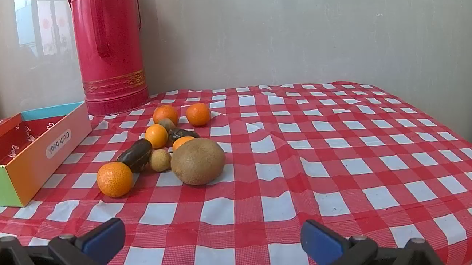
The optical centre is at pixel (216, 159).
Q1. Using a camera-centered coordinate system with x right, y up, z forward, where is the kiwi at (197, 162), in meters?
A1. (-0.016, -0.005, 0.268)

